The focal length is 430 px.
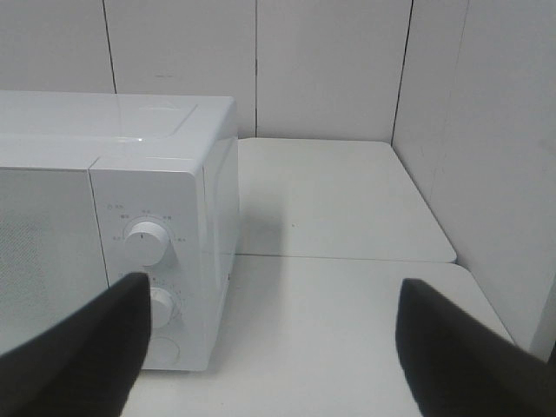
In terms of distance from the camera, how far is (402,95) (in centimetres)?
108.0

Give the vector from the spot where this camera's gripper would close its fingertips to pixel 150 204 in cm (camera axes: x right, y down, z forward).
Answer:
(-11.5, -2.1, 26.9)

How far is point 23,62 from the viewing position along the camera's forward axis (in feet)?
3.425

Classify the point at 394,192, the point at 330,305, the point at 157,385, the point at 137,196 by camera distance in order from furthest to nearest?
the point at 394,192 > the point at 330,305 > the point at 157,385 > the point at 137,196

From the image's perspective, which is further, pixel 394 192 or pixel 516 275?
pixel 394 192

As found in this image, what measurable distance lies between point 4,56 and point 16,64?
31 mm

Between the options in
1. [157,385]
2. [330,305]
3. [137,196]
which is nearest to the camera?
[137,196]

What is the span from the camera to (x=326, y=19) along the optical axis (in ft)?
3.374

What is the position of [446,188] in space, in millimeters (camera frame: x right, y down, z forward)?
(298, -9, 775)

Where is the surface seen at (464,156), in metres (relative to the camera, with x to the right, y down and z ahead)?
(0.301, -0.059, 0.710)

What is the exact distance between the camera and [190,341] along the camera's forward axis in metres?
0.456

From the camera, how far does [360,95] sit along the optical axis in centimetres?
111.6

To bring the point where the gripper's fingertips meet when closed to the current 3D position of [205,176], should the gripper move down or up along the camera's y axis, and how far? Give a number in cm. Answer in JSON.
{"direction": "up", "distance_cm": 4.7}

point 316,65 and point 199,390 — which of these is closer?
point 199,390

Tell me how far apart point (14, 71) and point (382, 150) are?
92.3cm

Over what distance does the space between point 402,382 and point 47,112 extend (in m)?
0.509

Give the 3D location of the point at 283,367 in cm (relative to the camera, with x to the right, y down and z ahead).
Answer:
(0.5, 19.7, 49.2)

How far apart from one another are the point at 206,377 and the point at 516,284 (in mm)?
390

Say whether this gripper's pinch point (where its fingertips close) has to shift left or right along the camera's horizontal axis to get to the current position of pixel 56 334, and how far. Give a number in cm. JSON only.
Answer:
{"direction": "left", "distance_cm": 4.1}

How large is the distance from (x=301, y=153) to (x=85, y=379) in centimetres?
103.3

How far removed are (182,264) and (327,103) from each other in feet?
2.618

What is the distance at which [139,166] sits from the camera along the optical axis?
38.2cm

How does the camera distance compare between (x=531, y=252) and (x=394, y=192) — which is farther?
(x=394, y=192)

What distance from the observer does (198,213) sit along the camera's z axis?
0.395 m

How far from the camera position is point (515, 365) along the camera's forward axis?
0.082 metres

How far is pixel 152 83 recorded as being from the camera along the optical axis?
1.080m

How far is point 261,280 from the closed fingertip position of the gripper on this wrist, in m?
0.526
